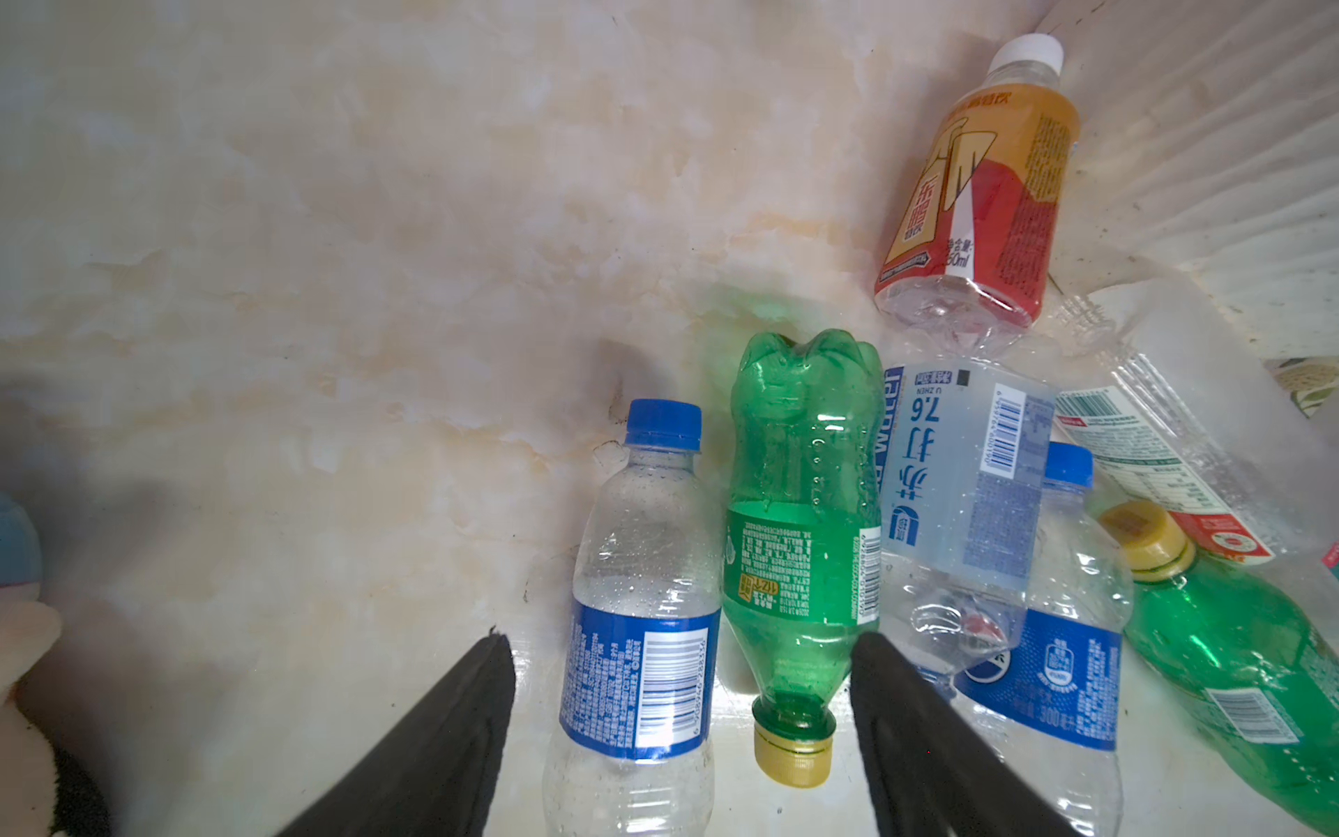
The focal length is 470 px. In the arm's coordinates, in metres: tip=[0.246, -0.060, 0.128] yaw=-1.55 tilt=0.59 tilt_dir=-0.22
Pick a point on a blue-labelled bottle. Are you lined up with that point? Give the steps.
Blue-labelled bottle: at (636, 615)
Spot straight below the gripper: (647, 583)
Gap right in the image ≈ -0.004 m
Gap up in the image ≈ -0.009 m
Image right, in the arm's axes = (cos(yaw), sin(yaw)) = (cos(-1.55), sin(-1.55)) = (0.021, -1.000)
Image up, in the arm's axes = (-sin(yaw), cos(yaw)) = (1.000, 0.021)
Move = gap right × image right + gap up × image up = -0.004 × (0.021, -1.000) + (-0.009) × (1.000, 0.021) = (-0.009, 0.004) m
Goal = tip + move = (0.246, -0.060) + (-0.009, 0.004) = (0.237, -0.056) m
Distance to move = √((-0.009)² + 0.004²) = 0.010 m
Lined up (within 0.02 m)? 0.010 < 0.02, so yes
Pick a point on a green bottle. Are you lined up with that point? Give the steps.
Green bottle: at (796, 507)
Spot straight below the gripper: (647, 583)
Gap right in the image ≈ 0.051 m
Gap up in the image ≈ 0.023 m
Image right, in the arm's axes = (cos(yaw), sin(yaw)) = (cos(-1.55), sin(-1.55)) = (0.021, -1.000)
Image up, in the arm's axes = (-sin(yaw), cos(yaw)) = (1.000, 0.021)
Move = gap right × image right + gap up × image up = 0.051 × (0.021, -1.000) + 0.023 × (1.000, 0.021) = (0.024, -0.051) m
Goal = tip + move = (0.246, -0.060) + (0.024, -0.051) = (0.270, -0.111) m
Distance to move = √(0.024² + (-0.051)²) = 0.056 m
Lined up (within 0.02 m)? 0.056 ≥ 0.02, so no
